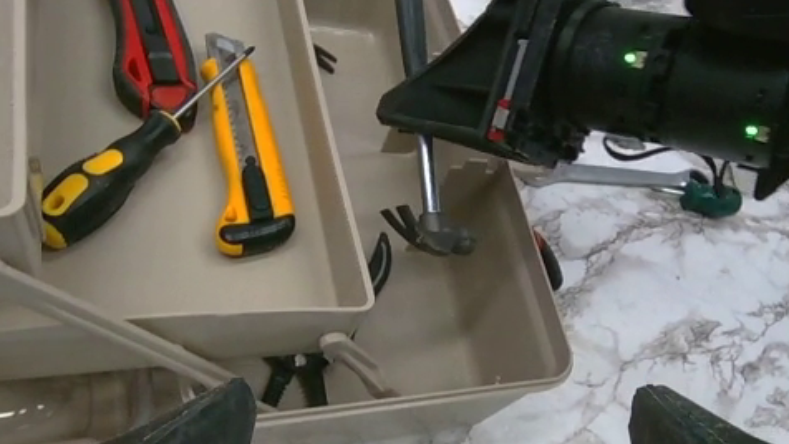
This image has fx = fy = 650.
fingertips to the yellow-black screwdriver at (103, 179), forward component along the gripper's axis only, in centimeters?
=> Estimated 15.1 centimeters.
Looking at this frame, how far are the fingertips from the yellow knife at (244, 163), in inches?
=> I estimate 9.2 inches.
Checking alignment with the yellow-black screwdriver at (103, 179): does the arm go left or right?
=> Pretty sure it's left.
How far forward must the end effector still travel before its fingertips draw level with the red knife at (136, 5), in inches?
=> 10.7 inches from the fingertips.
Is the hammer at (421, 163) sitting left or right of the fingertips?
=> Left, judging by the image.
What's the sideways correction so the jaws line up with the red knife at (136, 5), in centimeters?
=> Best guess: 17.5 centimeters left.
